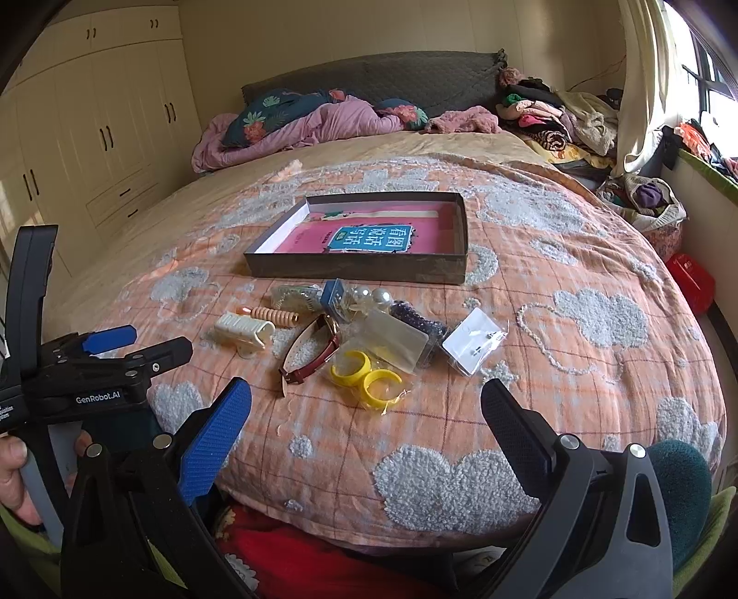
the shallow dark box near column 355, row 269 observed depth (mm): 347
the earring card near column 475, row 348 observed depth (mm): 244
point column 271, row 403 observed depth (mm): 246
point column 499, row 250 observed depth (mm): 361
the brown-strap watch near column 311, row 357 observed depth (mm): 279
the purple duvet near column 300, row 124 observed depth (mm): 1377
